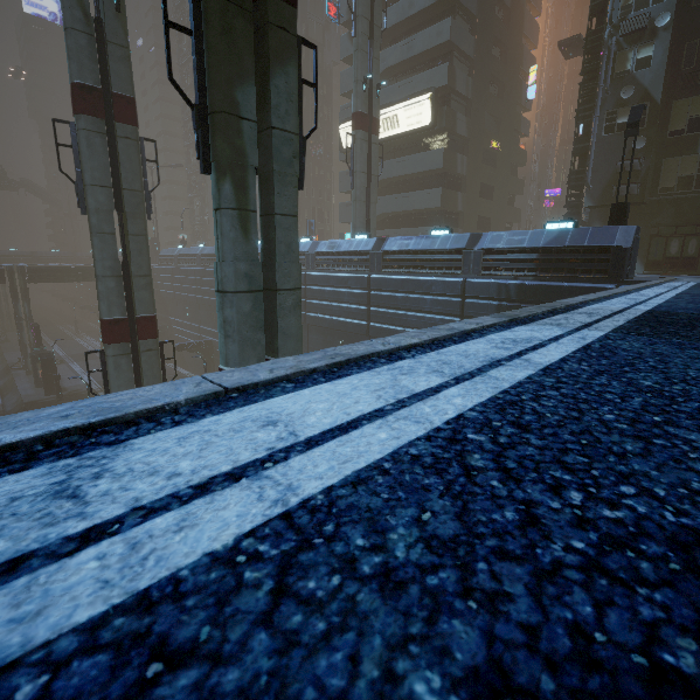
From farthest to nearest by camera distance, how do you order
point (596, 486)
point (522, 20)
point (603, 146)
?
point (522, 20) → point (603, 146) → point (596, 486)

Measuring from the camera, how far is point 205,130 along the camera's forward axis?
24.4 feet

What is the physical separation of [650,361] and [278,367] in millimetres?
2200

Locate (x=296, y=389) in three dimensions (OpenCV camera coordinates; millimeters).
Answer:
(-259, 189, 1800)

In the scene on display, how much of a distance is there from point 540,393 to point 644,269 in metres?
27.9

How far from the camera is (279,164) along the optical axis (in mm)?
8442

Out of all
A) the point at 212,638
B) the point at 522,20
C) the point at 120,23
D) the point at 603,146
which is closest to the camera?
the point at 212,638

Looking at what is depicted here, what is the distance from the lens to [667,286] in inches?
384

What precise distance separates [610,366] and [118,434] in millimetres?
2457

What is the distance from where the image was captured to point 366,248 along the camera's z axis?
22.3 metres

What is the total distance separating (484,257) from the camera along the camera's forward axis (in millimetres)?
17254

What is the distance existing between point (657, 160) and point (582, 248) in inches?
524

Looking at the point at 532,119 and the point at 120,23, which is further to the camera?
the point at 532,119

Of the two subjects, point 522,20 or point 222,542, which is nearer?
point 222,542

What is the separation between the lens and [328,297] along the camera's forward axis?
2446 centimetres

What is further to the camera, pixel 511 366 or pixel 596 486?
pixel 511 366

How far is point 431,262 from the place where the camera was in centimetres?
1920

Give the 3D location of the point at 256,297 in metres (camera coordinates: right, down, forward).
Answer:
(-2.17, -1.23, 8.61)

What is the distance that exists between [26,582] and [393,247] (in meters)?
21.4

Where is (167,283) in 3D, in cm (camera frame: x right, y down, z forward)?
(-2165, -794, 4396)

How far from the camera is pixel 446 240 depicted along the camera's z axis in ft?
61.8

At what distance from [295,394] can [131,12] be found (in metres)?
109

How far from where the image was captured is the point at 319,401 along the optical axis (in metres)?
1.57
